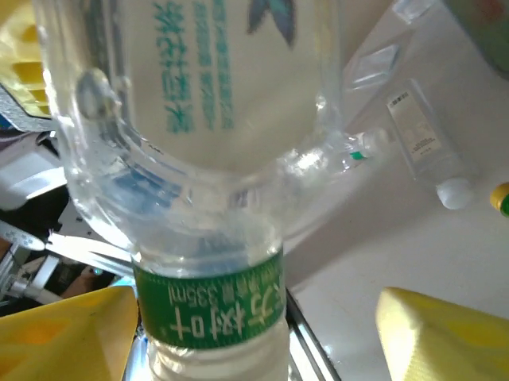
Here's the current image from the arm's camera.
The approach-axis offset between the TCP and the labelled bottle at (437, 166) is 0.247 meters.
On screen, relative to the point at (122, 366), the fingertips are higher.
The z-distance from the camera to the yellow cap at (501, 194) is 0.291 meters.
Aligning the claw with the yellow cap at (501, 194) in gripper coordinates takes 0.230 meters right and 0.061 meters down.
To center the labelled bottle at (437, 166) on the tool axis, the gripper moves 0.198 meters right and 0.056 meters down.
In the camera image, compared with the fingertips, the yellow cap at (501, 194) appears higher.
